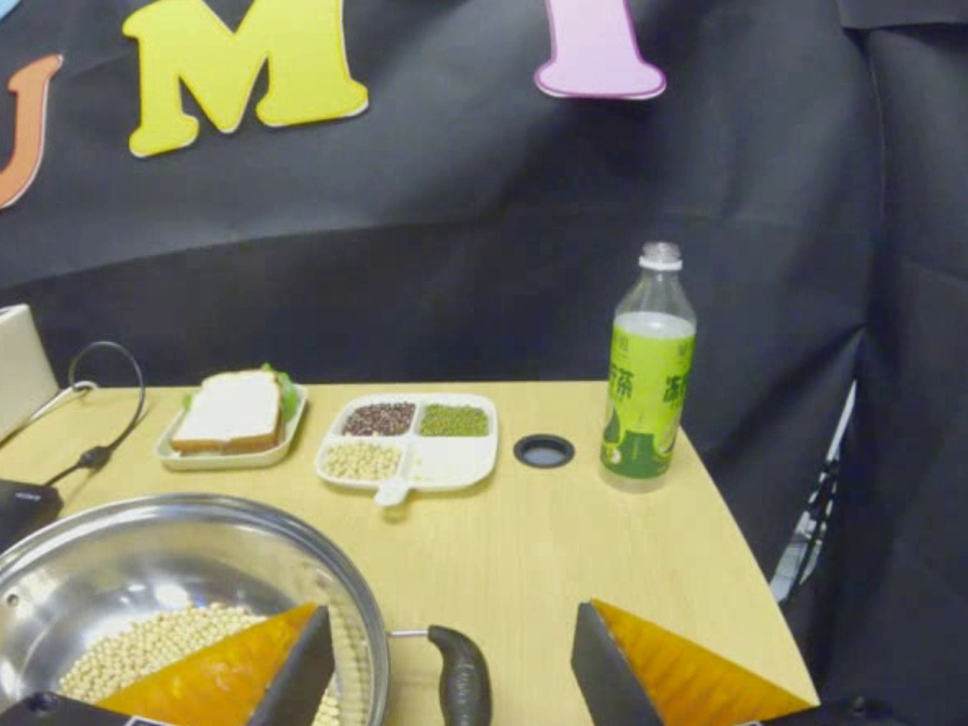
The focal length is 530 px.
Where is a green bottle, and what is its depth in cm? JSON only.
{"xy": [654, 314], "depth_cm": 35.0}
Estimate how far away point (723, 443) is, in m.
0.755
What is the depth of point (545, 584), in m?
0.328
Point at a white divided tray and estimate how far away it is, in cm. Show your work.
Pixel: (443, 461)
Edges: (319, 448), (497, 448)
Span in the image = 497 - 319 = 178 px
True span ~ 16.4 cm
Distance from the camera = focal length * true span / span in the image = 530 * 16.4 / 178 = 48.8 cm
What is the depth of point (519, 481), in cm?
43.7
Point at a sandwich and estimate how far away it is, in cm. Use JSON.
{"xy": [241, 409], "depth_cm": 51.2}
